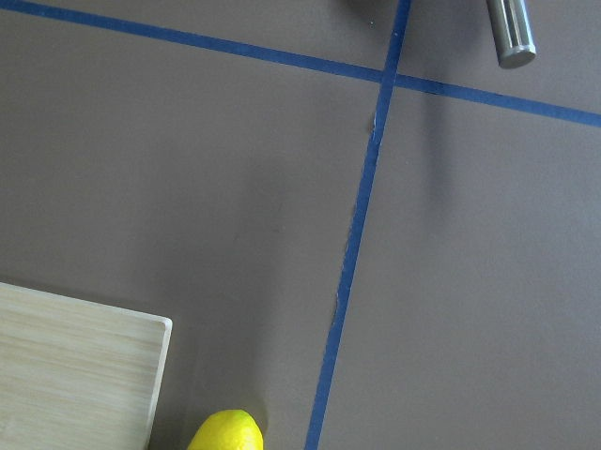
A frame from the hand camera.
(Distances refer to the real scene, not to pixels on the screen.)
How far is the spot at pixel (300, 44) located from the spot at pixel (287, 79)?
3.1cm.
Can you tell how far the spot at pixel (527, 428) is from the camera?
34.4cm.
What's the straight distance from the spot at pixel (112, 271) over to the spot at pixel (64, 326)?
5.5cm.
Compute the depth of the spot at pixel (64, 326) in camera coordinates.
34.3cm.
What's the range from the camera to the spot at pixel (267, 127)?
35.4cm.
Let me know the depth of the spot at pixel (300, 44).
35.5cm.
